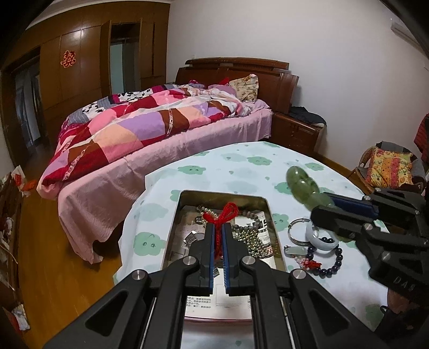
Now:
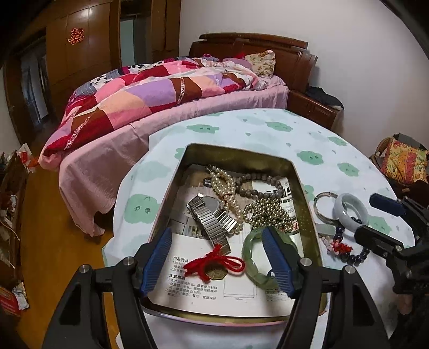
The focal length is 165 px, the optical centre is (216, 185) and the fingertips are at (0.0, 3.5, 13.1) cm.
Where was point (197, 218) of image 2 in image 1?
[193, 250]
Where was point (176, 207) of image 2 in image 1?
[175, 242]
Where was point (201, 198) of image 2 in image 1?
[195, 235]
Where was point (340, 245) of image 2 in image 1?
[310, 262]
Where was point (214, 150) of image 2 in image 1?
[202, 194]
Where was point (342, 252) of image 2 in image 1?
[312, 267]
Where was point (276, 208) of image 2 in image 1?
[254, 238]
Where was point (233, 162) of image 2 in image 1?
[219, 200]
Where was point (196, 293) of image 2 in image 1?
[196, 304]
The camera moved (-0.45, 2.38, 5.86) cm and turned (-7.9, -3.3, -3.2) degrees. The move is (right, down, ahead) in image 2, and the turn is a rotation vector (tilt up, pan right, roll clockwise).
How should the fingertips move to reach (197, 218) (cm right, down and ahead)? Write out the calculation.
Match in image 1: (193, 250)
Lens distortion: small
With the camera's turn undone = (193, 250) rotated by (7.9, 3.3, 3.2) degrees = (201, 224)
Shift in y = 224 − 218 = 6 px, too small to triangulate
Depth ≈ 16.6 cm
Right of the camera = (x − centre x) × depth ÷ focal length = (197 − 216) × 16.6 ÷ 165 = -1.9 cm
Down from the camera = (y − centre y) × depth ÷ focal length = (218 − 185) × 16.6 ÷ 165 = 3.3 cm
Offset = (right, down, depth) − fingertips = (-1.9, 3.3, 16.6) − (0.0, 3.5, 13.1) = (-1.9, -0.2, 3.5) cm
Would the fingertips close on that exact spot? no
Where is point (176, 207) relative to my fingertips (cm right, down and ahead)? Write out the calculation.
Match in image 1: (175, 242)
Lens distortion: small
With the camera's turn undone = (175, 242) rotated by (7.9, 3.3, 3.2) degrees = (184, 215)
Shift in x = 184 − 176 = 8 px, too small to triangulate
Depth ≈ 19.1 cm
Right of the camera ≈ -4.7 cm
Down from the camera ≈ 2.7 cm
Offset = (right, down, depth) − fingertips = (-4.7, 2.7, 19.1) − (0.0, 3.5, 13.1) = (-4.7, -0.8, 6.0) cm
Would the fingertips close on that exact spot? no
